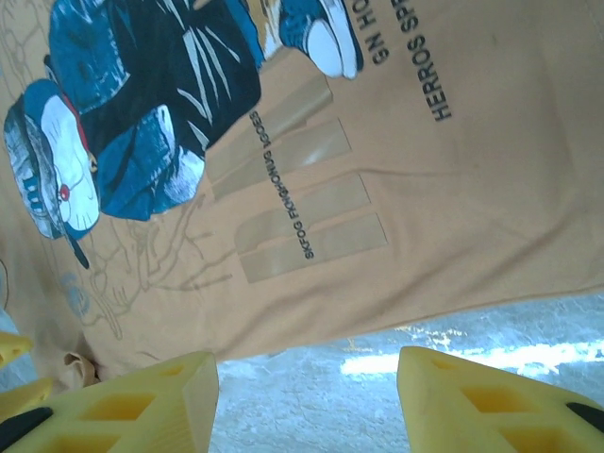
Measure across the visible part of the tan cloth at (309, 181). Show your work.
Real size ≈ 15.4 cm
Edges: (286, 55), (338, 336)
Size in pixels = √((338 − 286)² + (336 − 55)²) = 286 px
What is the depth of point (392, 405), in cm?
20.0
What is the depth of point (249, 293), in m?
0.238
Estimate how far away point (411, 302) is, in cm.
18.1
